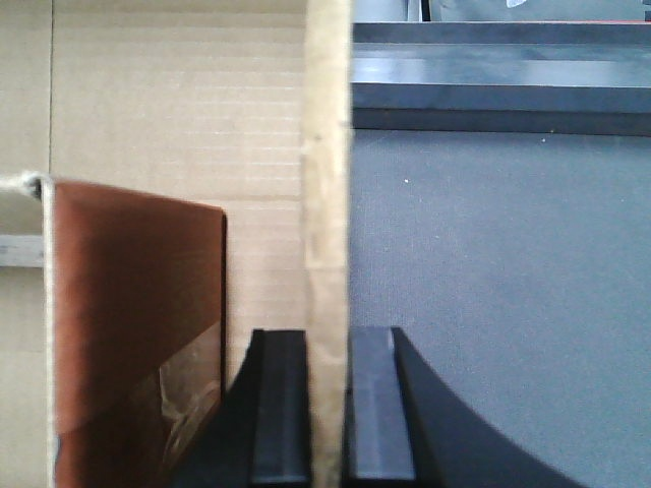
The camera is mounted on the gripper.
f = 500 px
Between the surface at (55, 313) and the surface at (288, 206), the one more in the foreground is the surface at (55, 313).
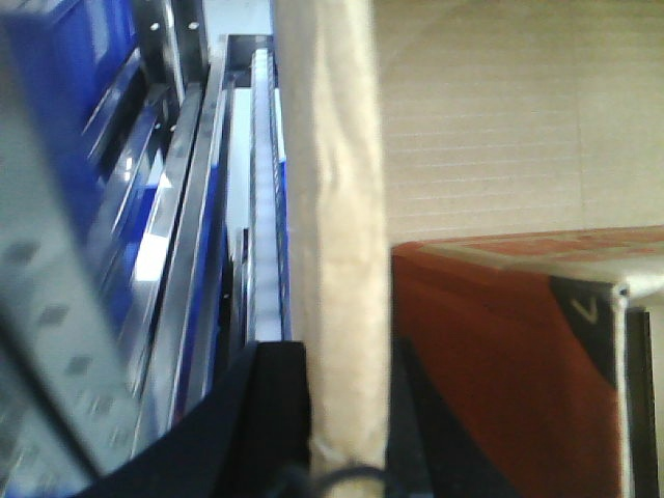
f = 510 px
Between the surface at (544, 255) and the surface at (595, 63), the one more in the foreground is the surface at (544, 255).
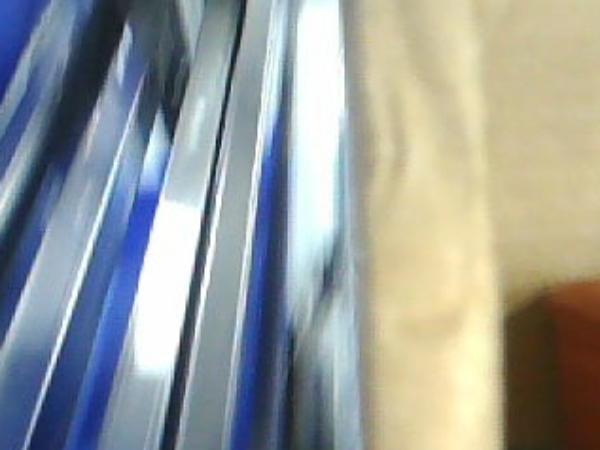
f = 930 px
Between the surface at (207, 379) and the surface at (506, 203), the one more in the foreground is the surface at (506, 203).
